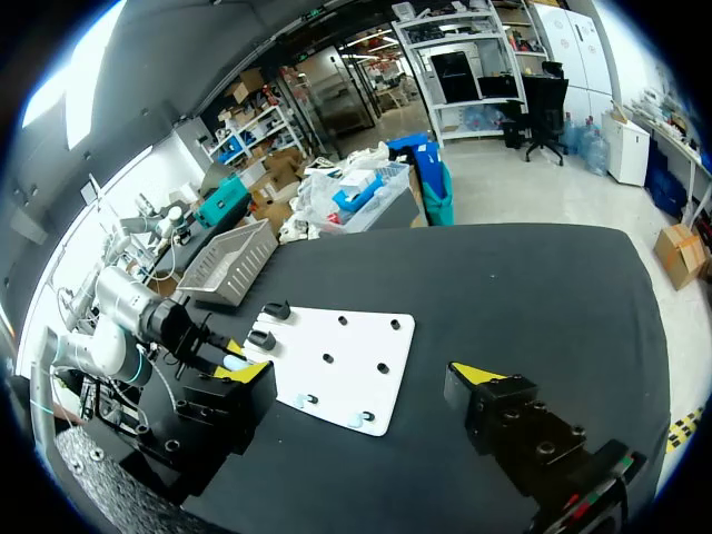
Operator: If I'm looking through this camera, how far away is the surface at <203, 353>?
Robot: That's 0.442 meters.
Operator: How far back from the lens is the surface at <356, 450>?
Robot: Approximately 0.216 meters.
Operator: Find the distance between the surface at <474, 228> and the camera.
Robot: Estimated at 0.369 meters.
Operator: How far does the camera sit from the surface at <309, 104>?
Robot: Its depth is about 2.823 meters.
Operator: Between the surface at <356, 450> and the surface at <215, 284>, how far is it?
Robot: My estimate is 0.659 meters.
